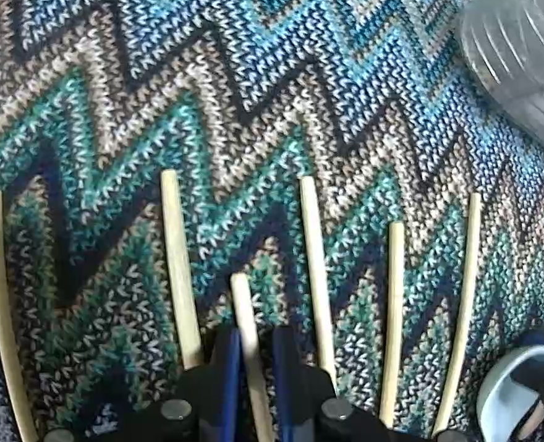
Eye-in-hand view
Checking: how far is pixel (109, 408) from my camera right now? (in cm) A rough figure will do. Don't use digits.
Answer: ten centimetres
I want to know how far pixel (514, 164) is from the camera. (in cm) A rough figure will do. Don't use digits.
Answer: nineteen centimetres
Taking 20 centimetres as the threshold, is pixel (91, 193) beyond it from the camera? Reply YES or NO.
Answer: NO
